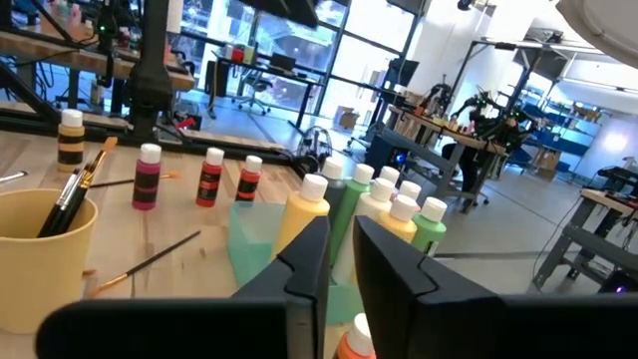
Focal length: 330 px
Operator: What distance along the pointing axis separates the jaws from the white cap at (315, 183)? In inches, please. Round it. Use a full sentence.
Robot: The gripper's remaining advance to be level with the white cap at (315, 183) is 9 in.
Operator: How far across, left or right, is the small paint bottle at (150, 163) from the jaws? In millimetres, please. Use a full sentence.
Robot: The side-to-side move that centers the gripper on the small paint bottle at (150, 163) is 255 mm to the left.
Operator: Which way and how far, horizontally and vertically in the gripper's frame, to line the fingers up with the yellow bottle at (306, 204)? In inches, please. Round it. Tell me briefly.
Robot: Go 1 in to the left and 4 in down.
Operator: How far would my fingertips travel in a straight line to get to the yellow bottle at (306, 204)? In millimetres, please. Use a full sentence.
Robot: The distance separating the yellow bottle at (306, 204) from the fingertips is 248 mm.
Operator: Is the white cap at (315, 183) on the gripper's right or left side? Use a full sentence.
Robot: To center on the white cap at (315, 183), the arm must translate left.
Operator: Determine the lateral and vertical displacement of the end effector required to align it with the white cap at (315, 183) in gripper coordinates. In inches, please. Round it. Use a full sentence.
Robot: Move the gripper 1 in to the left and 3 in down.
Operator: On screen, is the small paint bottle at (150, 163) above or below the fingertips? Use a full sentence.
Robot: The small paint bottle at (150, 163) appears above the fingertips in the 2D image.
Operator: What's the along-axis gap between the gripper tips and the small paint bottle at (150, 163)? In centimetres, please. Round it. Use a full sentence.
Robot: The axial distance from the jaws to the small paint bottle at (150, 163) is 35 cm.
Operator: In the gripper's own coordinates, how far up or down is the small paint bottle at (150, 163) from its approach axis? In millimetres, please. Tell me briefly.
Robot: Shift 92 mm down.
